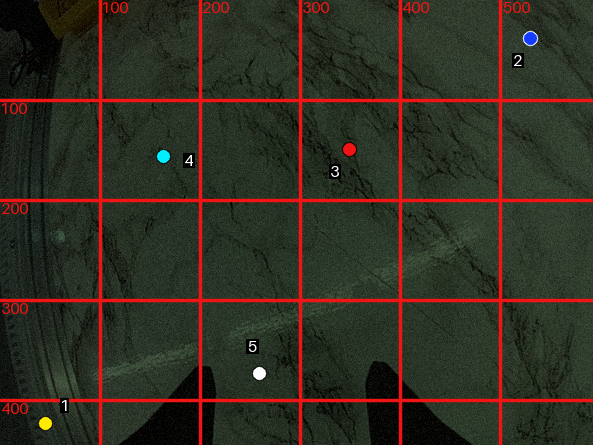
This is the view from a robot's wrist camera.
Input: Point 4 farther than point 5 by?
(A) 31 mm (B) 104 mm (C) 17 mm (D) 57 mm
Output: (D)
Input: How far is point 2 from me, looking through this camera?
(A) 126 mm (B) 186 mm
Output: (B)
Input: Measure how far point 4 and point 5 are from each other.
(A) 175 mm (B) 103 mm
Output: (A)
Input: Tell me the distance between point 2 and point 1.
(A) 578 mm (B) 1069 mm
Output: (A)
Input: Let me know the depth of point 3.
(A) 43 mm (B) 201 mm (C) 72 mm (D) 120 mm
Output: (B)
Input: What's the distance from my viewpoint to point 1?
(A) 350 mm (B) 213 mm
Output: (B)
